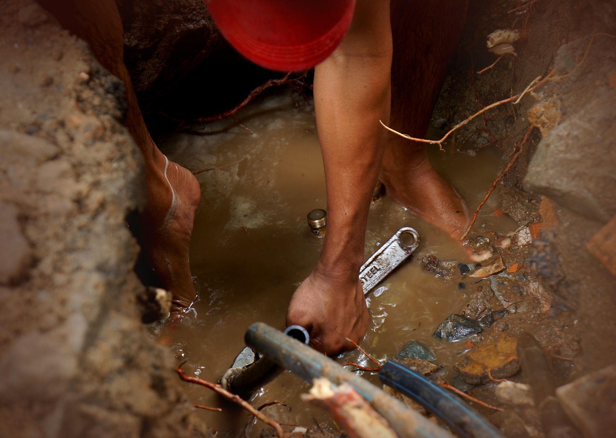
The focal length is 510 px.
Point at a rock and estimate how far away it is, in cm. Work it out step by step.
Position in the image: (490, 360)
Endpoints: (459, 374), (517, 345)
Apparent size = √((517 − 459)² + (374 − 345)²) = 65 px
Real size ≈ 7.0 cm
Depth = focal length × real size / apparent size = 510 × 7.0 / 65 = 54.9 cm
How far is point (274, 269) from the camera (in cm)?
74.0
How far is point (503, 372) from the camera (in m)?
0.532
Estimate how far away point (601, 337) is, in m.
0.434
